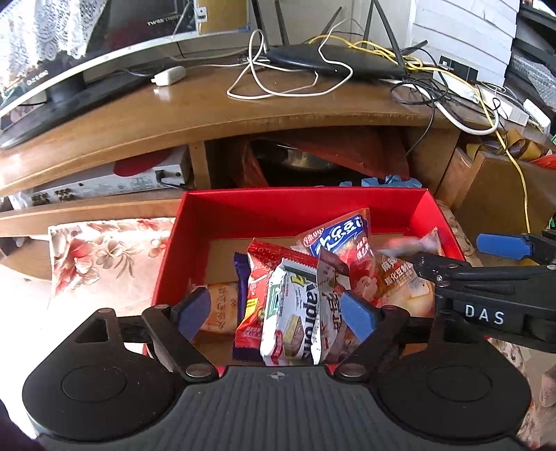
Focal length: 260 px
the red box at (298,208) range from camera: 11 inches
distant one of the surface at (459,196), the surface at (112,276): The surface at (459,196)
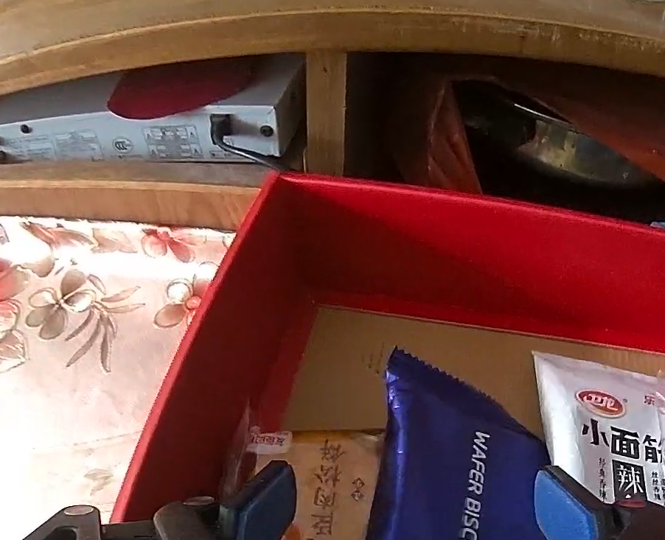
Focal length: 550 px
the white spicy-strip packet at (604,435) range from camera: 7 inches
distant one of the floral cloth at (52,309), the wooden TV stand at (347,7): The floral cloth
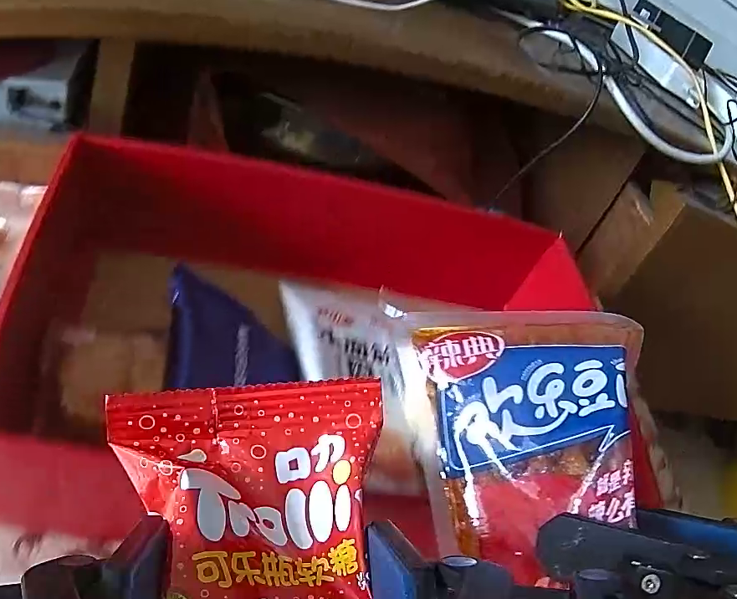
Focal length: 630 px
the red Trolli gummy packet at (253,495) range from camera: 6 inches
distant one of the white-wrapped snack at (331,336), the pale biscuit pack at (107,370): The white-wrapped snack
